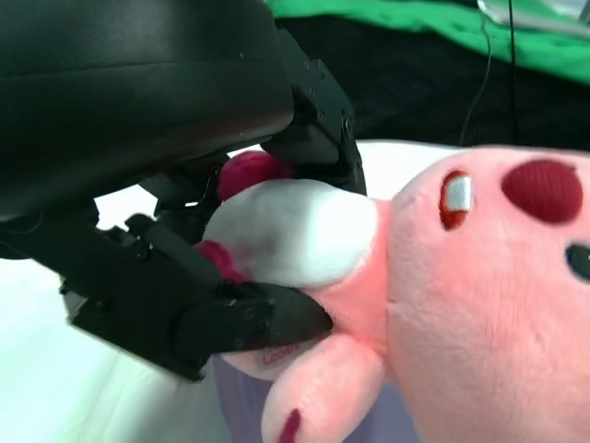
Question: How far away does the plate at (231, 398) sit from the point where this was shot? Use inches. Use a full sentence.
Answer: The distance between the lens and the plate at (231, 398) is 8.1in.

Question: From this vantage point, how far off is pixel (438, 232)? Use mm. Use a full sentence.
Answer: Pixel (438, 232) has a depth from the camera of 92mm.

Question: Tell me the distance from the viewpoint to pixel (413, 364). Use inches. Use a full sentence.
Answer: Pixel (413, 364) lies at roughly 3.7in from the camera.

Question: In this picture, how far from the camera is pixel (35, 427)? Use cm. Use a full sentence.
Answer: The z-distance from the camera to pixel (35, 427) is 18.4cm.

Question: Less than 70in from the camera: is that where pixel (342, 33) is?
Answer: Yes

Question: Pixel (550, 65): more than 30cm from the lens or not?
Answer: Yes

